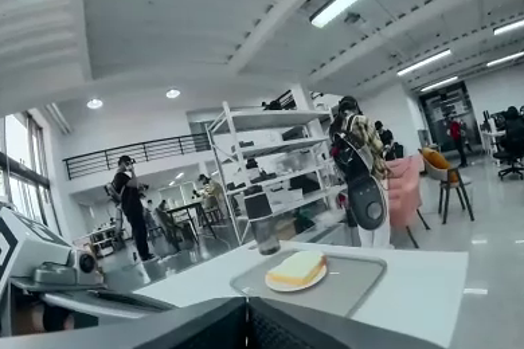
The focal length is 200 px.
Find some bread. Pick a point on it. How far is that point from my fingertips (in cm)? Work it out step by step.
Where the fingertips would meet: at (238, 294), depth ≈ 10.7 cm
Bread: at (296, 269), depth ≈ 46.4 cm
Forward = object depth − fingertip depth = 46.4 − 10.7 = 35.7 cm
Right of the fingertips ≈ 11.5 cm
Down from the fingertips ≈ 11.5 cm
Total distance = √(forward² + right² + down²) = √(35.7² + 11.5² + 11.5²) = 39.2 cm
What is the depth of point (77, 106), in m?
5.42
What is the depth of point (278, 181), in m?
2.44
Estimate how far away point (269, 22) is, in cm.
190.4
